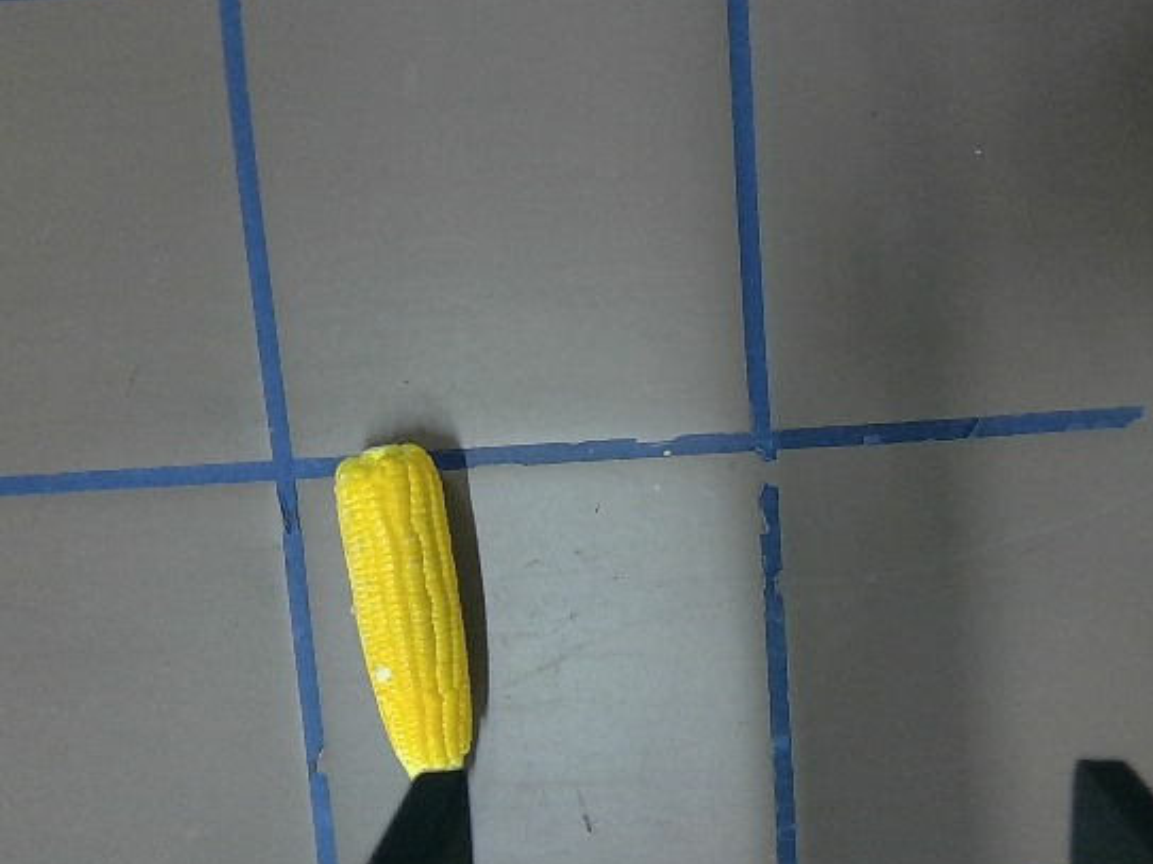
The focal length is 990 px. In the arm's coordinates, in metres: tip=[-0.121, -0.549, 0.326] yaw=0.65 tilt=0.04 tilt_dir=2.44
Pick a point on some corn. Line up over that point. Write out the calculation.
Corn: pixel (390, 494)
Where the gripper would land: (723, 501)
Gap right in the image ~ -0.155 m
Gap up in the image ~ 0.011 m
Image right, in the arm's axes = (cos(yaw), sin(yaw)) = (cos(0.65), sin(0.65)) = (0.796, 0.605)
Image up, in the arm's axes = (-sin(yaw), cos(yaw)) = (-0.605, 0.796)
Move = gap right * image right + gap up * image up = -0.155 * (0.796, 0.605) + 0.011 * (-0.605, 0.796) = (-0.130, -0.085) m
Target = tip + move = (-0.121, -0.549) + (-0.130, -0.085) = (-0.251, -0.634) m
Distance to move = sqrt((-0.130)**2 + (-0.085)**2) = 0.155 m
Lined up before the move (within 0.02 m)? 0.155 >= 0.02, so no
